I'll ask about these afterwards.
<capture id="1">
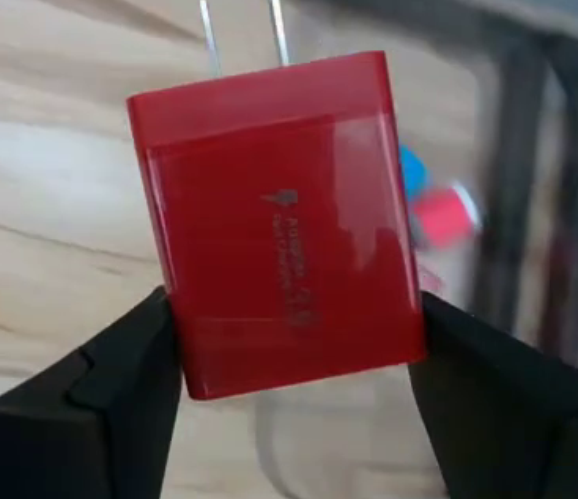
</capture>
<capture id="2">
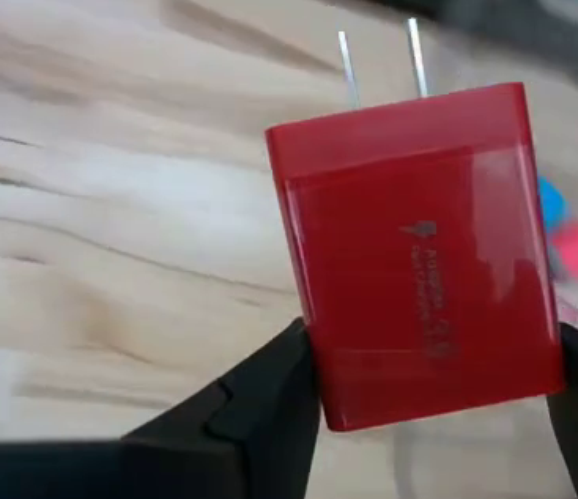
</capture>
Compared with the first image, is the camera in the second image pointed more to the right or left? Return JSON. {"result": "left"}
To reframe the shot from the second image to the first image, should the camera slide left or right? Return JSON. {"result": "right"}
